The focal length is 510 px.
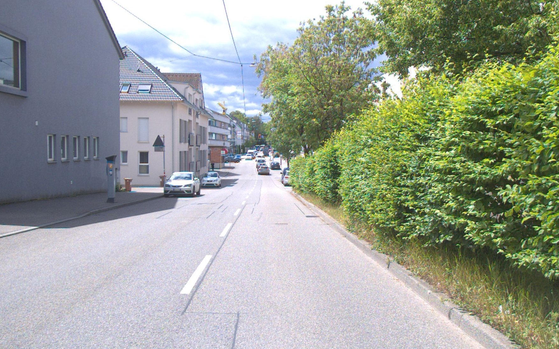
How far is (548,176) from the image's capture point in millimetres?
4116

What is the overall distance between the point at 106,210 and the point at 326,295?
48.6 ft

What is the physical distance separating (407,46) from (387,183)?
18.7ft

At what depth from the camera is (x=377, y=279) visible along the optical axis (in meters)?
7.44

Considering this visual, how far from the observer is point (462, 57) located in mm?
11898

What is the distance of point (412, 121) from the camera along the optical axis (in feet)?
24.3

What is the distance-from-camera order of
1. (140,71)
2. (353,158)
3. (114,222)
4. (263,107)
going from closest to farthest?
1. (353,158)
2. (114,222)
3. (263,107)
4. (140,71)

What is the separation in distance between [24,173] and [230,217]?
9.66 m

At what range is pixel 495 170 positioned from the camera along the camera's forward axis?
4.98 metres

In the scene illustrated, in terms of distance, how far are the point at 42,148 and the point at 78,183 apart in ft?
15.4

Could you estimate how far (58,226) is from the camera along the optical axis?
1449cm

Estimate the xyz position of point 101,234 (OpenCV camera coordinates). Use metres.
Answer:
(-4.39, 1.41, 12.67)

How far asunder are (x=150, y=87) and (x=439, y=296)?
44530 mm

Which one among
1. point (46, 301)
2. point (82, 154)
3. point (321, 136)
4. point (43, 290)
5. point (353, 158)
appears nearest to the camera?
point (46, 301)

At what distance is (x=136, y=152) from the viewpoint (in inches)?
1846

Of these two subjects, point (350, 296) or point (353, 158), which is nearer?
point (350, 296)

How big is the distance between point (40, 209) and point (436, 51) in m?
14.9

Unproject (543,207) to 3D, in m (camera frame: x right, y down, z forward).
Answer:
(2.07, 0.25, 3.99)

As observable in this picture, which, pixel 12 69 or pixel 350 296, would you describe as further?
pixel 12 69

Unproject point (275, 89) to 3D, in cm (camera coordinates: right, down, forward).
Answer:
(-22, -441, 2783)

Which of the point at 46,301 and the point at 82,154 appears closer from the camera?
the point at 46,301

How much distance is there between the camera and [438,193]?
6.37 m

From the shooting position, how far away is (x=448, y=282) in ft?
20.0
